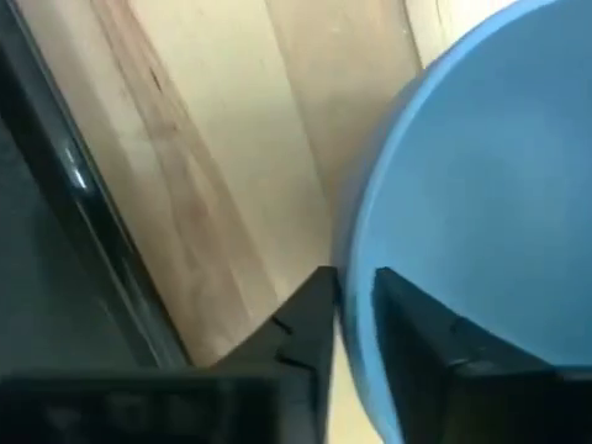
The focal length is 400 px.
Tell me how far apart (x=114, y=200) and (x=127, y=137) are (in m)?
0.022

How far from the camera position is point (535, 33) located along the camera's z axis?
0.106 metres

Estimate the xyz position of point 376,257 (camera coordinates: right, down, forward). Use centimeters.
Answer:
(2.9, 1.2, 14.1)

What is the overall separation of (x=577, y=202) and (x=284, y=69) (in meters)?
0.126

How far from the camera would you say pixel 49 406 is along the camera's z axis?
0.114 ft

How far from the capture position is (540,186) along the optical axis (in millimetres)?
153

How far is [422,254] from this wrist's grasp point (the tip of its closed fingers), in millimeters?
56

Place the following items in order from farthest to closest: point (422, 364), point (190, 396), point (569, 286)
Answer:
point (569, 286)
point (422, 364)
point (190, 396)

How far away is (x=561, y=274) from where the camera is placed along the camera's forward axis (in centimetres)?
15.4

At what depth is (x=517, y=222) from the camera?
6.26 inches

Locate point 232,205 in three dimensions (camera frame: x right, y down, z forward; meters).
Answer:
(-0.024, -0.006, 0.153)

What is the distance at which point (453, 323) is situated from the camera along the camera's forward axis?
72mm

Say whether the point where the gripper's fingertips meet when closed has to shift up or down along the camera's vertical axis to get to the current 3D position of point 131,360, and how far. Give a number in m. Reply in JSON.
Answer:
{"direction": "down", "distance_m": 0.032}

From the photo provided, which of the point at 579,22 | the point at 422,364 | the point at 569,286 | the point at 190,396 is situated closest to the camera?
the point at 190,396

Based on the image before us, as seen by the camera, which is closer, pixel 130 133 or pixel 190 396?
pixel 190 396

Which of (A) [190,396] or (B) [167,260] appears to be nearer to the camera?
(A) [190,396]

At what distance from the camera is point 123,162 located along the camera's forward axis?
142 mm

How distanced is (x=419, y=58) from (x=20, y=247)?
0.529 ft

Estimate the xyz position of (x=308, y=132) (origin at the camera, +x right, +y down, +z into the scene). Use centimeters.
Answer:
(0.5, -3.5, 15.5)

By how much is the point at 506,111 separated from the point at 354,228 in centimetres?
8.7

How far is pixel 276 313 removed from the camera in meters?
0.077

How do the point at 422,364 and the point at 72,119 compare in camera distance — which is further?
the point at 72,119

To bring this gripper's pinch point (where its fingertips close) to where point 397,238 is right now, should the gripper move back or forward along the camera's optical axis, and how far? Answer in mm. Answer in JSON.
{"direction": "forward", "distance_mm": 40}

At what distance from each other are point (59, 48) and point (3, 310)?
0.087 meters

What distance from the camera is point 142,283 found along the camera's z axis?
0.148m

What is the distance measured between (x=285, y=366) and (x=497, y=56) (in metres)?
0.108

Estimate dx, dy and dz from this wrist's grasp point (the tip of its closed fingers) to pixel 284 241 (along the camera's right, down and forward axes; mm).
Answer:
(-23, -11, 52)
